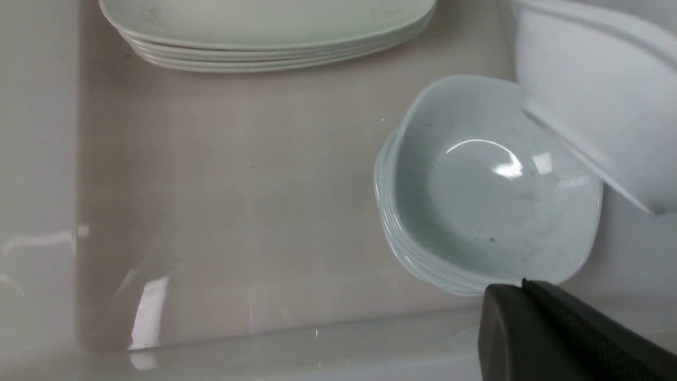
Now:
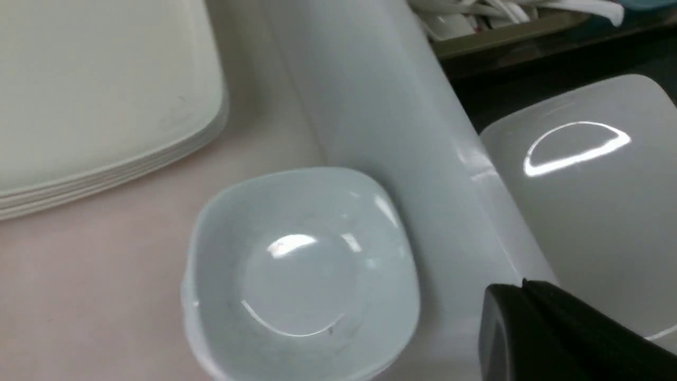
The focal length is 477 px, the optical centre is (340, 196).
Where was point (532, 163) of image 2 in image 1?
out of view
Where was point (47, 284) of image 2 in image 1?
[250, 140]
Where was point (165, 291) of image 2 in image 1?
[345, 170]
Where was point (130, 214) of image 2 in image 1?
[325, 94]
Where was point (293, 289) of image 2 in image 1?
[474, 192]
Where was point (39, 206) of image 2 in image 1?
[259, 67]
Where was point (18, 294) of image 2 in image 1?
[225, 142]
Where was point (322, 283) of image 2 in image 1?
[503, 194]
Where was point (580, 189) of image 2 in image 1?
out of view
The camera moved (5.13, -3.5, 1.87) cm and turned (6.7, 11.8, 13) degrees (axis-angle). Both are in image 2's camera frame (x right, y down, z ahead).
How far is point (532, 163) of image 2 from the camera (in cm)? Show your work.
Match in image 1: out of view, so can't triangulate
Estimated depth ~ 42.5 cm
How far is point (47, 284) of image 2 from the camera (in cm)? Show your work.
Match in image 1: (250, 140)
Lens distortion: small
Corrected for the turn = (250, 140) rotated by (-6.7, -11.8, -13) degrees = (139, 228)
Parallax in x = 139 - 47 = 92 px
Pixels from centre = 139 - 340 = -201 px
Depth = (focal length * move right - pixels from centre * move ahead) / parallax = (477 * 5.13 - (-201) * 1.87) / 92 = (2447.01 - (-375.87)) / 92 = 2822.88 / 92 = 30.7 cm
